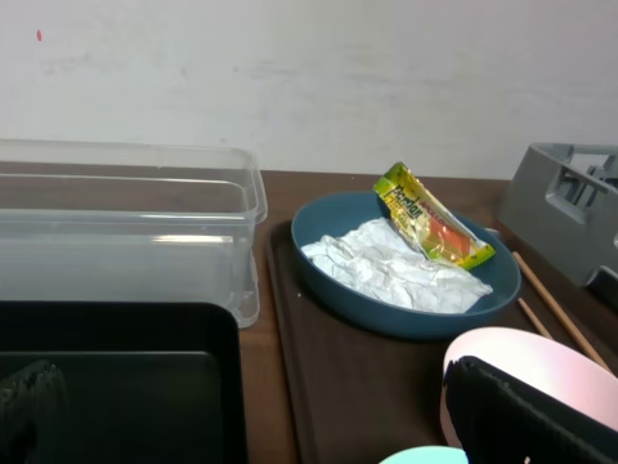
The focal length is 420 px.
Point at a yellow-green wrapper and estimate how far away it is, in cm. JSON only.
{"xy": [424, 222], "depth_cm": 43.7}
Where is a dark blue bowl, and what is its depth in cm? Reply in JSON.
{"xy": [379, 316], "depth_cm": 32.5}
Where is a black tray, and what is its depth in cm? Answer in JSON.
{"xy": [95, 328], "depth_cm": 30.1}
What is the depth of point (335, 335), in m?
0.342
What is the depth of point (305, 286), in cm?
39.3
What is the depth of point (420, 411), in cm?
28.6
